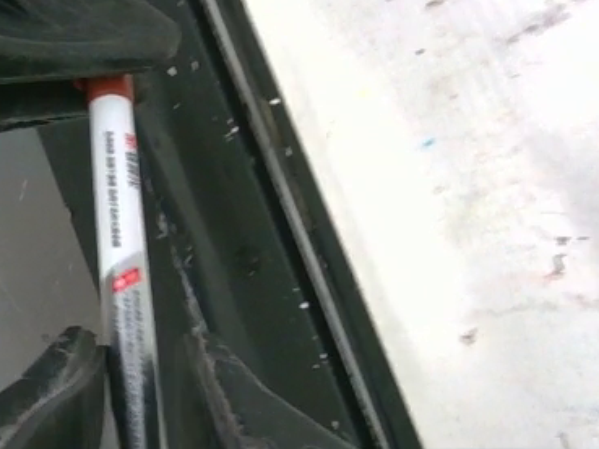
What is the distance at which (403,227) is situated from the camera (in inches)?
11.77

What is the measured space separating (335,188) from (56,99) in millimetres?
161

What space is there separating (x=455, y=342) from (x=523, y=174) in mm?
72

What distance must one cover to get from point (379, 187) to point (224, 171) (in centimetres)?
7.9

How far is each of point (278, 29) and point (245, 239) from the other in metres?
0.097

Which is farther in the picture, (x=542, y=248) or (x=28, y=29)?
(x=542, y=248)

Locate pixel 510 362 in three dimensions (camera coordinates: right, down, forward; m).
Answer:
(0.078, 0.053, 0.288)

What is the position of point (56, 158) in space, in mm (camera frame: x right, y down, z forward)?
(-142, -40, 397)

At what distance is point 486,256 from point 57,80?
0.587 ft

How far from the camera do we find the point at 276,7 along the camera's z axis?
308 millimetres

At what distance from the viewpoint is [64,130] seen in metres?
0.389

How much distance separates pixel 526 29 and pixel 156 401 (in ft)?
0.625

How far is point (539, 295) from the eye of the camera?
0.277 metres

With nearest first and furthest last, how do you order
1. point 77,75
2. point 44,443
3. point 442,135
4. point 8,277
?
1. point 44,443
2. point 77,75
3. point 442,135
4. point 8,277

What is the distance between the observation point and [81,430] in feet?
0.348

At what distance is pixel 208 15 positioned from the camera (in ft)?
1.074

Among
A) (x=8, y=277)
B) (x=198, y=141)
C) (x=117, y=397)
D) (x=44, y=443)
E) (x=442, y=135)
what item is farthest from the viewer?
(x=8, y=277)

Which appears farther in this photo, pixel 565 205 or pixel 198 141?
pixel 198 141

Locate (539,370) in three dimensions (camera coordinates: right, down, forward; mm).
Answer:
(87, 55, 283)

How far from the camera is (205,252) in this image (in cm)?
35.4

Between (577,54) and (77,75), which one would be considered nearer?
(77,75)

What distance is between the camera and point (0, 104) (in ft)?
0.528

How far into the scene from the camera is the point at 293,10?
0.999ft
